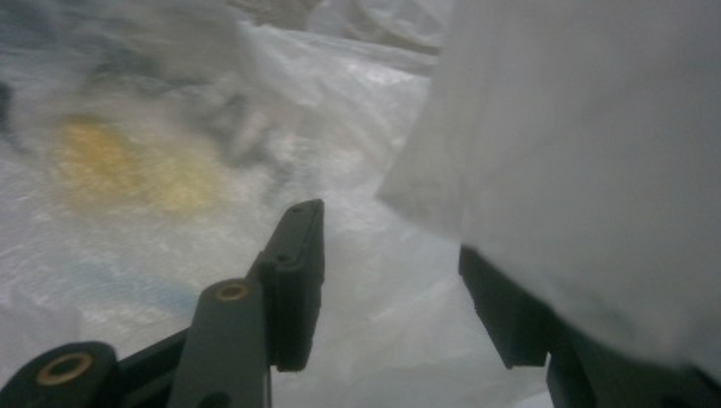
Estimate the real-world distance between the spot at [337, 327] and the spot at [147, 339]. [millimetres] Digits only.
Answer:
113
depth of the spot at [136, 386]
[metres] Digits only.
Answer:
0.061
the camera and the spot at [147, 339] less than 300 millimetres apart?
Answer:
Yes
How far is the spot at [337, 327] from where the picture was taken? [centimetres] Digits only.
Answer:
22.6
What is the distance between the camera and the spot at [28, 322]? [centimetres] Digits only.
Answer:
22.7
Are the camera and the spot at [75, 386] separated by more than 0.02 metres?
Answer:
Yes
